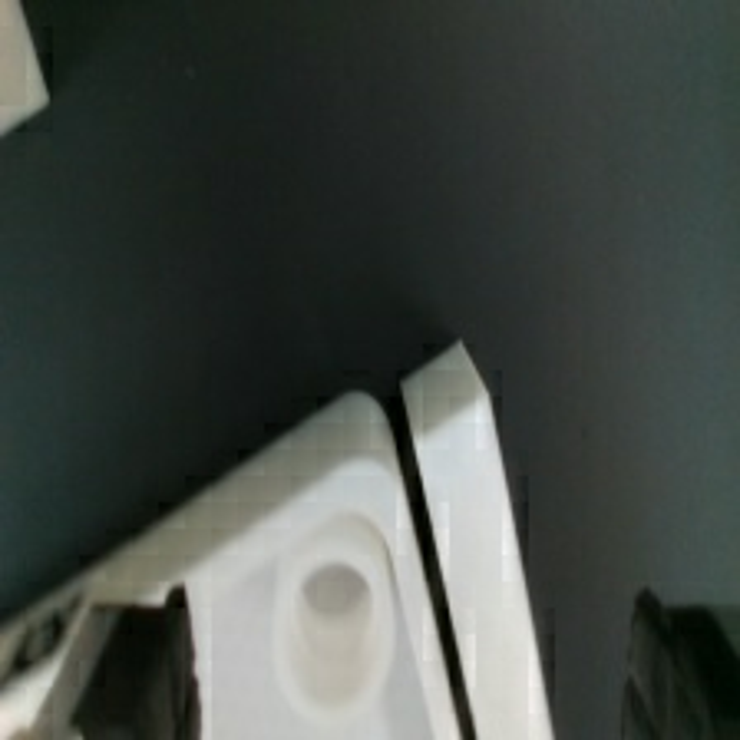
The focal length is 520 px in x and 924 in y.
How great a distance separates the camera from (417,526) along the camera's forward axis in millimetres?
155

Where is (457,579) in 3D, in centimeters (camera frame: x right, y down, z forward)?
(2.3, 3.4, 14.6)

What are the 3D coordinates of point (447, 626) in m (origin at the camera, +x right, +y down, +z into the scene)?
(0.022, 0.044, 0.156)

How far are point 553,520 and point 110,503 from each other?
143mm

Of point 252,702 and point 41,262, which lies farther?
point 252,702

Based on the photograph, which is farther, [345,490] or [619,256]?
[619,256]

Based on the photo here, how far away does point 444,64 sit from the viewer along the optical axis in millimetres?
150

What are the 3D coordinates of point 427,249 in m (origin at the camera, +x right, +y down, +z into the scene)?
(0.016, -0.020, 0.158)

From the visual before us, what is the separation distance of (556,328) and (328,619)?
88mm

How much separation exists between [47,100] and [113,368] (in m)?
0.045

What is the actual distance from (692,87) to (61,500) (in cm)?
20.4

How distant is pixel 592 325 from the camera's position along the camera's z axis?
16.7cm

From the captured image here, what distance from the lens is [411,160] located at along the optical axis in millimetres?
153

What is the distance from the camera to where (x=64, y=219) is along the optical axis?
0.147 m

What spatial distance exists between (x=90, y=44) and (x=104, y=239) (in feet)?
0.097

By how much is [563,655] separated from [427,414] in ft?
0.272

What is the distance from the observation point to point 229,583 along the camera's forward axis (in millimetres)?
139

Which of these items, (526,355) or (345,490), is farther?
(526,355)

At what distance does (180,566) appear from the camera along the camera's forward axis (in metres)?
0.142

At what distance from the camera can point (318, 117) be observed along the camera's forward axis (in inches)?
5.86

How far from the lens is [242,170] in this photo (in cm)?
14.9
